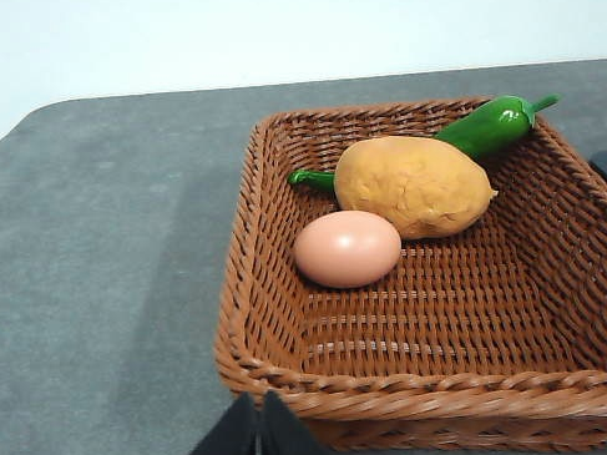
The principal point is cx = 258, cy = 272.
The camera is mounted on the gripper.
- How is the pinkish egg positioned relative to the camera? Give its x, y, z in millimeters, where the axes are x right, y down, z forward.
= [47, -13, 302]
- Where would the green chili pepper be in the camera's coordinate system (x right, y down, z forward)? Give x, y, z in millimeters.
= [152, -94, 363]
